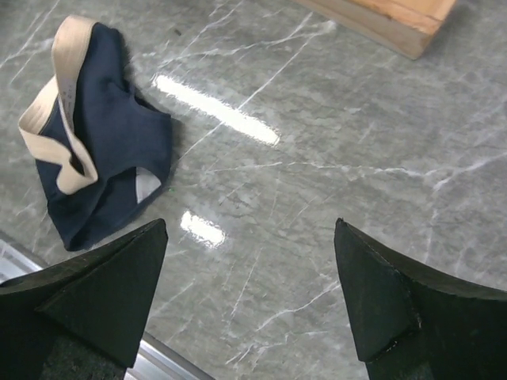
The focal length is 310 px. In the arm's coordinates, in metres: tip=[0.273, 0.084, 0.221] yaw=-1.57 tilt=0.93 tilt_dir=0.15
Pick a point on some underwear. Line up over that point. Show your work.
Underwear: pixel (111, 150)
Where the gripper would land: (293, 212)
Gap right in the picture ~ -0.227 m
Gap up in the picture ~ 0.077 m
Picture right, in the arm's axes = (cos(yaw), sin(yaw)) = (cos(-1.57), sin(-1.57)) = (0.001, -1.000)
Picture up, in the arm's axes = (-sin(yaw), cos(yaw)) = (1.000, 0.001)
Move = gap right * picture right + gap up * picture up = -0.227 * (0.001, -1.000) + 0.077 * (1.000, 0.001) = (0.077, 0.227) m
Goal = tip + move = (0.273, 0.084) + (0.077, 0.227) = (0.350, 0.311) m
Distance to move = sqrt(0.077**2 + 0.227**2) = 0.240 m
Lined up before the move (within 0.02 m)? 0.240 >= 0.02, so no
